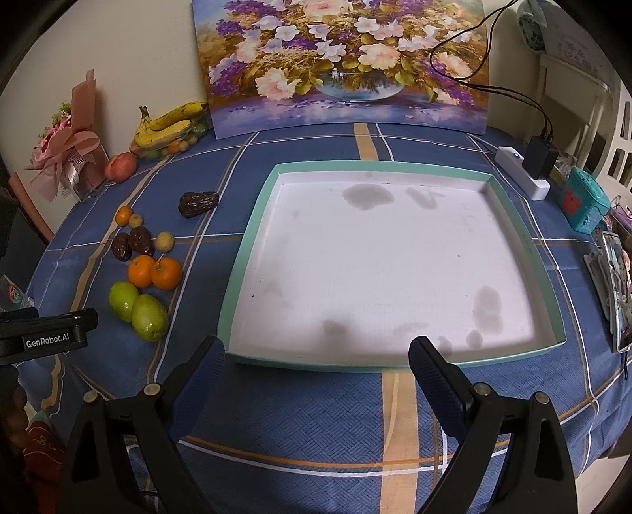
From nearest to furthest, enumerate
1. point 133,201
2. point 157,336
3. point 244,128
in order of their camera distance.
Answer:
point 157,336 → point 133,201 → point 244,128

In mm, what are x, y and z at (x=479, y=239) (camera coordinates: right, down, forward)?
(182, -36, 222)

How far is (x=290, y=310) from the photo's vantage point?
0.660 ft

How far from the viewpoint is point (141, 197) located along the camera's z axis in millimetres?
355

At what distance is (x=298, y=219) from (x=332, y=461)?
0.232 m

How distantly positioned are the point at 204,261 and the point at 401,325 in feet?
0.686

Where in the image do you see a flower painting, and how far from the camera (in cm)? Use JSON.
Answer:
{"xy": [343, 63], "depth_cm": 32.6}

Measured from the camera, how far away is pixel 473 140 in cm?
36.2

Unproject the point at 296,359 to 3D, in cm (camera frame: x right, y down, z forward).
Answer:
(-1.4, 6.7, 17.8)

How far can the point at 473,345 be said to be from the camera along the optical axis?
6.42 inches

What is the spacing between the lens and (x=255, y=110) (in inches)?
15.89

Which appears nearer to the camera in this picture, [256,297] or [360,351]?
[360,351]

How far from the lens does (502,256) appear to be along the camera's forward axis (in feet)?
0.676

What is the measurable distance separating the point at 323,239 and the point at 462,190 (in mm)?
206

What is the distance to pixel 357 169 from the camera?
277 mm

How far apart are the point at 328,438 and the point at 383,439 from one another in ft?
0.128

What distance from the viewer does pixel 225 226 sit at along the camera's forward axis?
0.274m

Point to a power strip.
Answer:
[521, 171]

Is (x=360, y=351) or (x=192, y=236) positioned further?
(x=192, y=236)
